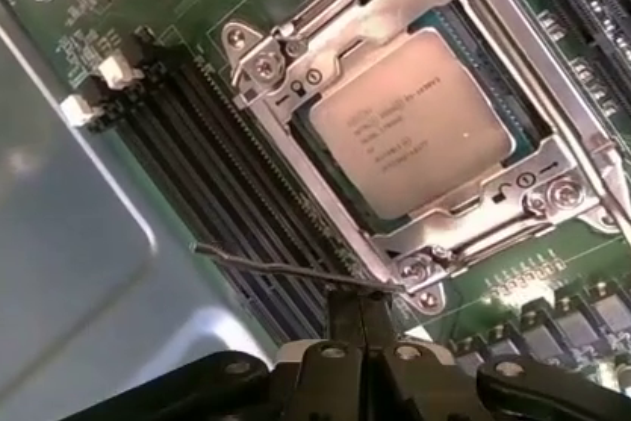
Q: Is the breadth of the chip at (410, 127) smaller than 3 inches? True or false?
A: True
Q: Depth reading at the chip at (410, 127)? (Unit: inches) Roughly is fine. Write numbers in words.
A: Six inches
